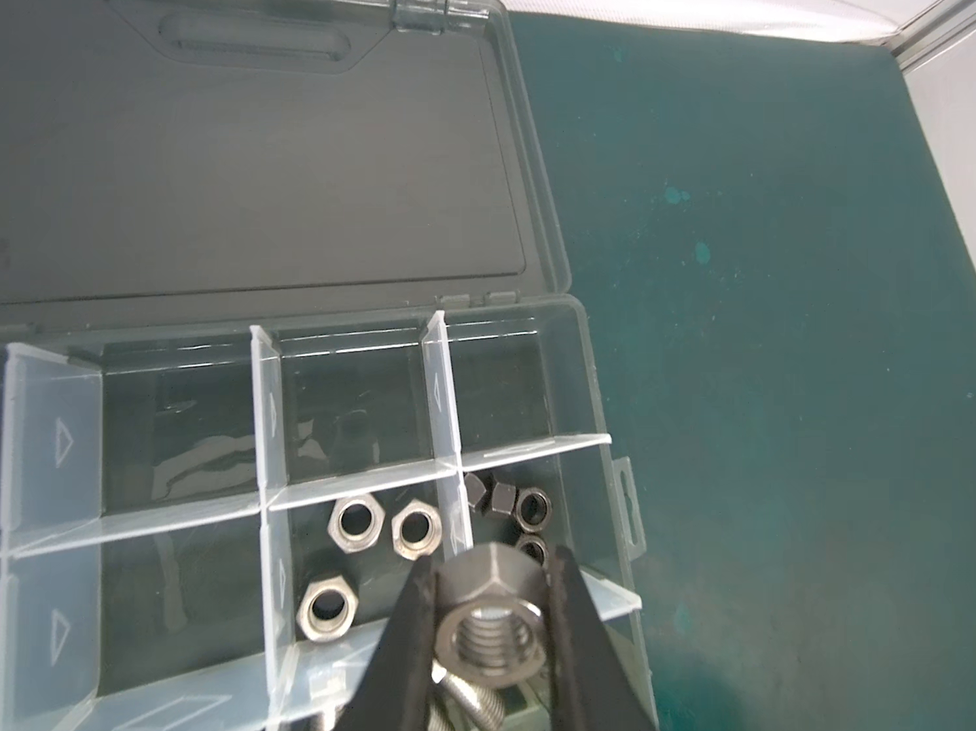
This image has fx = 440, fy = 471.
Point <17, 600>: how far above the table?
5.1 cm.

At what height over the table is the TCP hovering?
13.6 cm.

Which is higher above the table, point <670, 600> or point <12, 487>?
Point <12, 487>.

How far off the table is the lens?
23.6 cm.

